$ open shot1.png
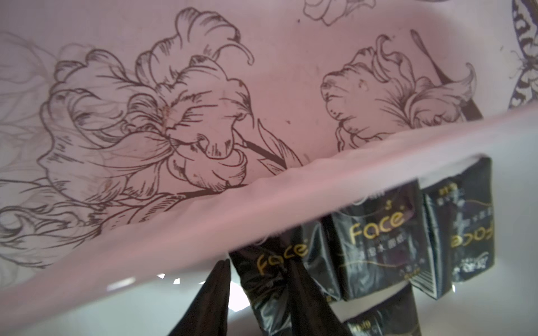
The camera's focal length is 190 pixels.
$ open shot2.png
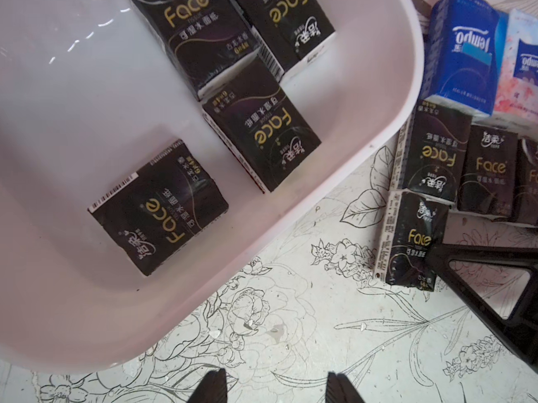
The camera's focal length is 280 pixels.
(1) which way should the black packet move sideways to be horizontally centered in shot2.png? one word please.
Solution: right
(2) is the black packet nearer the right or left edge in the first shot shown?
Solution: right
